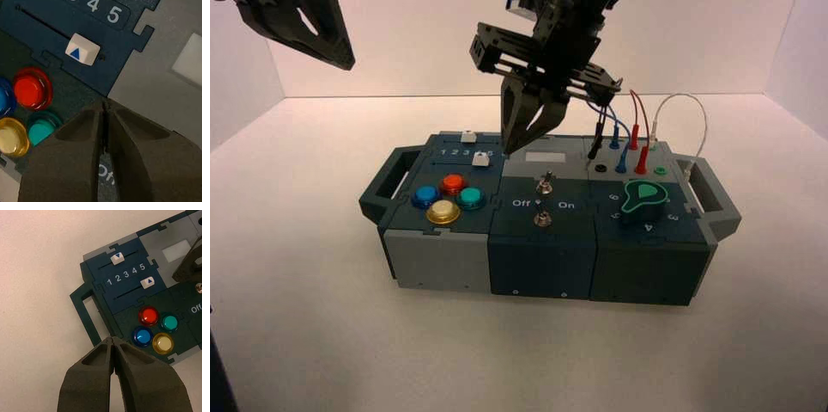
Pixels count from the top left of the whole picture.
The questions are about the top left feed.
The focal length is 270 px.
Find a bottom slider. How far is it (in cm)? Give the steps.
Location: (82, 50)
Edge pixels: (68, 42), (96, 57)
Apparent size = √((96 − 68)² + (57 − 42)²) = 32 px
Real size ≈ 2.0 cm
Depth = focal length × real size / apparent size = 270 × 2.0 / 32 = 16.9 cm
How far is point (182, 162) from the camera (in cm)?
7.5
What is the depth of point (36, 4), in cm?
18.4
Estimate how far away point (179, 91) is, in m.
0.160
